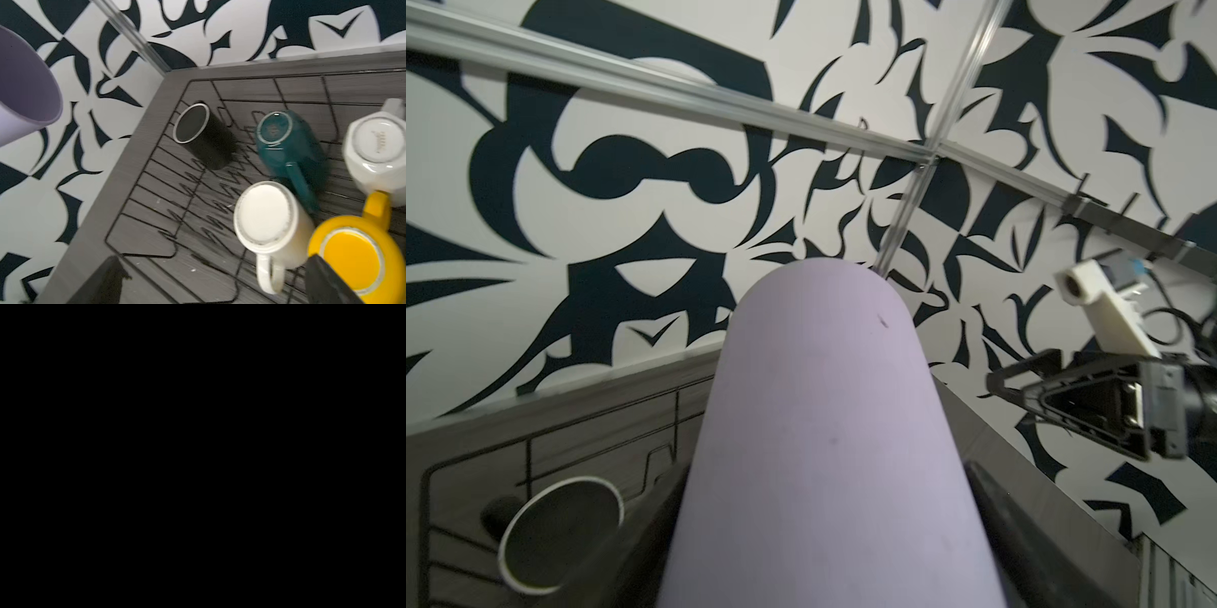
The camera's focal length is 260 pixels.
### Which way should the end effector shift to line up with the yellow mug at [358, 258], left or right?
right

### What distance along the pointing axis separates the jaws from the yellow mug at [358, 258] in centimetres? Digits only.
8.9

